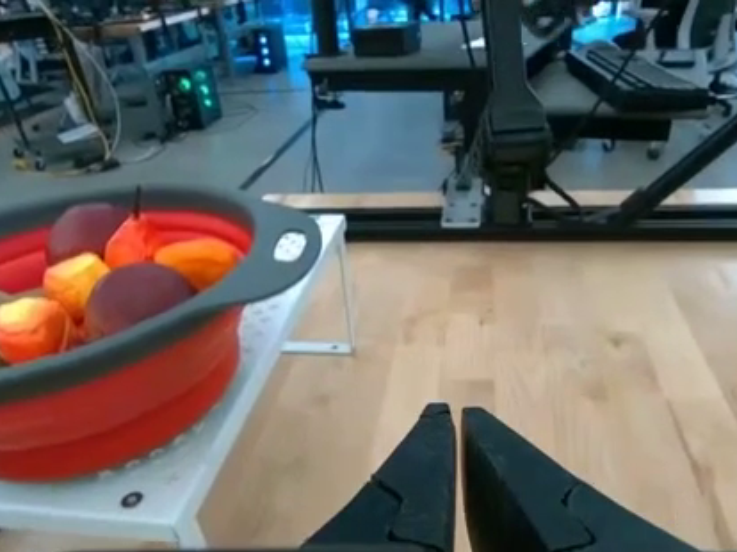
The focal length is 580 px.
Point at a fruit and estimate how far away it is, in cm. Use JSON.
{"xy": [141, 287], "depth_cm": 22.1}
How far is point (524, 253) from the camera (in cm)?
70.3
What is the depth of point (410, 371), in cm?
52.7
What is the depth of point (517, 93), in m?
0.675
